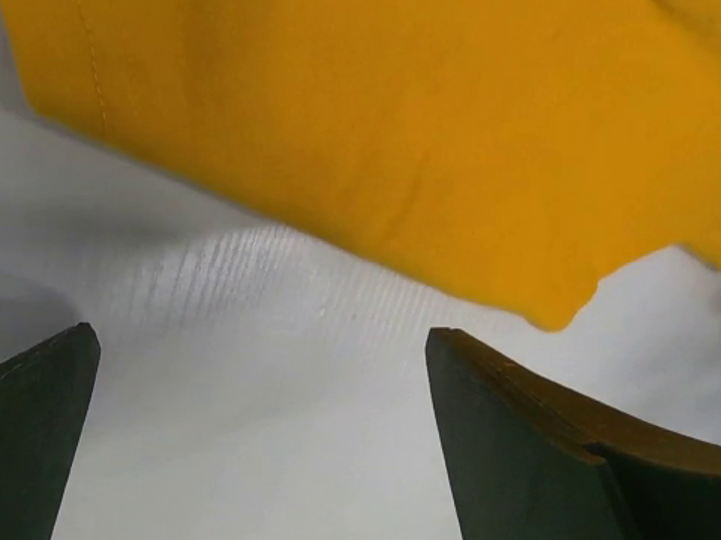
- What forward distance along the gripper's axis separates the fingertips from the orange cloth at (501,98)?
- 0.080m
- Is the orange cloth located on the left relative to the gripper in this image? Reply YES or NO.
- NO
